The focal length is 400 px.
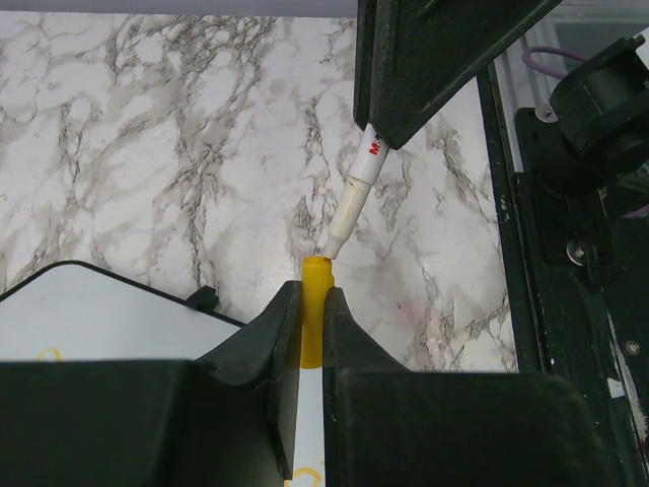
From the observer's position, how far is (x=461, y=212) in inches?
16.73

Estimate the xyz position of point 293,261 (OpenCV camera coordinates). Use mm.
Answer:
(-34, 13, 403)

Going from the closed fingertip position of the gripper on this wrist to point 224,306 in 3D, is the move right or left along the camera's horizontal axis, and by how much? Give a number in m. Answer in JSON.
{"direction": "left", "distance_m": 0.093}

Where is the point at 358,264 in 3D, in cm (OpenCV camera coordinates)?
(3.1, 1.6, 40.1)

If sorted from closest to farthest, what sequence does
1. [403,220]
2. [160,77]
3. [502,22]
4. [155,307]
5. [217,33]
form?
[502,22]
[155,307]
[403,220]
[160,77]
[217,33]

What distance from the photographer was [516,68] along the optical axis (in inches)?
20.17

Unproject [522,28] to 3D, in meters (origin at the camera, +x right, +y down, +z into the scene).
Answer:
(0.056, -0.063, 0.112)

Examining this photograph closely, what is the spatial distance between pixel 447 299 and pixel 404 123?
29.5 centimetres

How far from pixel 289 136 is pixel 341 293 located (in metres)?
0.369

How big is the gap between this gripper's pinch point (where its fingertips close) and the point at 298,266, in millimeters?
252

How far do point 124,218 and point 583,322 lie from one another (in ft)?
1.563

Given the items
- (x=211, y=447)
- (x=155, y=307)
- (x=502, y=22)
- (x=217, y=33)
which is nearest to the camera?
(x=211, y=447)

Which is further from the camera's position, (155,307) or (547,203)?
(547,203)

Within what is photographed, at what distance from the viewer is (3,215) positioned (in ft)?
1.405

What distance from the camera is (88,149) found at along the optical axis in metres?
0.465

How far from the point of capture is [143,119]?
483 millimetres

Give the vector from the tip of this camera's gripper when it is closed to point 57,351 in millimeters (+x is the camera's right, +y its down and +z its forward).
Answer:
(-197, 59, 147)

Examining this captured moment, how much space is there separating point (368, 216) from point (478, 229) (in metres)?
0.116

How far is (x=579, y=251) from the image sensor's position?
0.395 metres

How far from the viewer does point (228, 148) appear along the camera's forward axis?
0.463 metres

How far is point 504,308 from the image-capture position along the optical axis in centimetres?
38.0

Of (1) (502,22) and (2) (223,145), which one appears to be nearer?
(1) (502,22)

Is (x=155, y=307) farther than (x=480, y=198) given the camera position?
No

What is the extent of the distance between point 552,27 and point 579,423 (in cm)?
66.4

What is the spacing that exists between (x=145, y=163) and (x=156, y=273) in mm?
140

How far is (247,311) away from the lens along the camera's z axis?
15.02 inches

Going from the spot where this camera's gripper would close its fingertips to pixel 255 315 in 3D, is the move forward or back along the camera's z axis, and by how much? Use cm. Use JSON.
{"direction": "forward", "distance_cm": 23.1}
